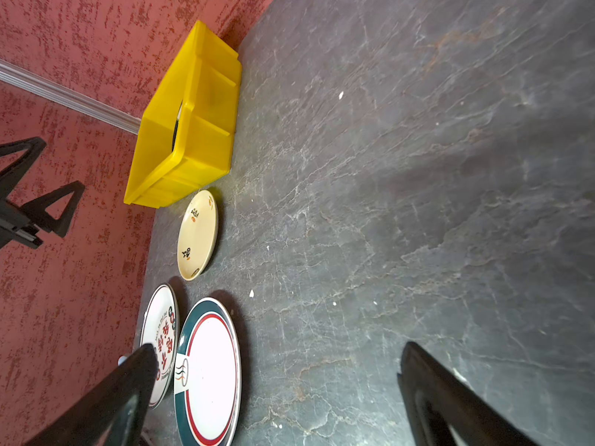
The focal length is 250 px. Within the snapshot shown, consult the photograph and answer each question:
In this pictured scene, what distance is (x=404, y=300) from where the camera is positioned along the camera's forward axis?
0.191 metres

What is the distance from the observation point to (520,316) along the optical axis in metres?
0.149

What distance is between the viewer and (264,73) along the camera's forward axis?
0.403m

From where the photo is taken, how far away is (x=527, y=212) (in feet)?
0.509

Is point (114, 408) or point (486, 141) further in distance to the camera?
point (486, 141)

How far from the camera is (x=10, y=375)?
0.486 m

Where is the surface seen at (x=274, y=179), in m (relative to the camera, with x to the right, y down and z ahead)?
(-0.032, -0.054, 0.329)

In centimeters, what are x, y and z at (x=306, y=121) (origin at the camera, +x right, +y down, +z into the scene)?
(1.0, -11.7, 30.7)

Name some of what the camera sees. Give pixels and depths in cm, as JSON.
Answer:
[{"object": "plates", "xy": [209, 371], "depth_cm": 33.9}]

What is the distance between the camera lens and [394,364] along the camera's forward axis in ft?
0.612

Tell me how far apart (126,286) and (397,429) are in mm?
741

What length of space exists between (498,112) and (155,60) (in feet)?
2.243

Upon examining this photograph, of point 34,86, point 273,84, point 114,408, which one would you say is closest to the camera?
point 114,408

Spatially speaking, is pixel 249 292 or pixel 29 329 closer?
pixel 249 292

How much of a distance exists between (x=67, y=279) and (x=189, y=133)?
0.533m

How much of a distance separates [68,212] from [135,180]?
286 millimetres

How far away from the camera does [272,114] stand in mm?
364

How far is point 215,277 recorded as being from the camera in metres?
0.389
